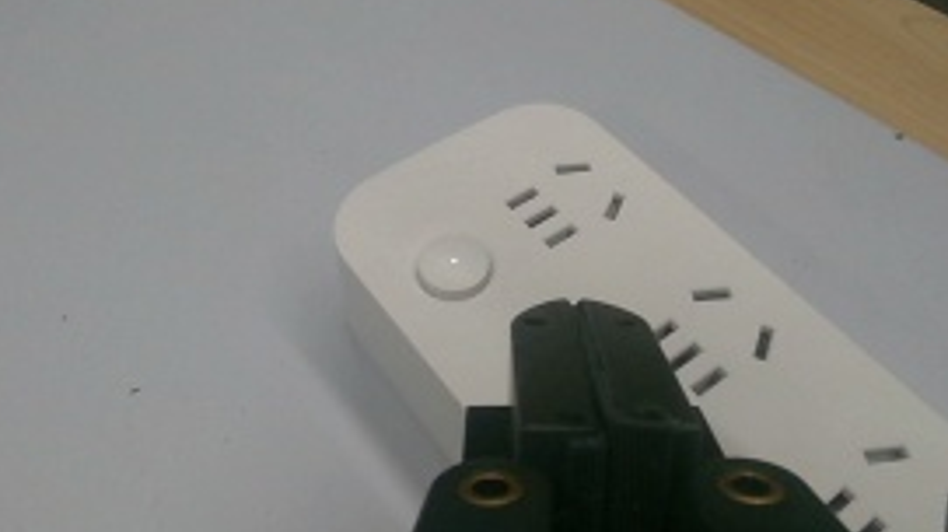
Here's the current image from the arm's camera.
Can you estimate how wide the round button at (456, 264) actually is, in mm? Write numbers in words.
Fifteen millimetres.
So how far is the white power strip at (522, 218) from the round button at (456, 264), in mm? Write numbers in words.
Nineteen millimetres.
Distance of the round button at (456, 264) from the lens, in mm? Write numbers in words.
One hundred fifty-two millimetres.
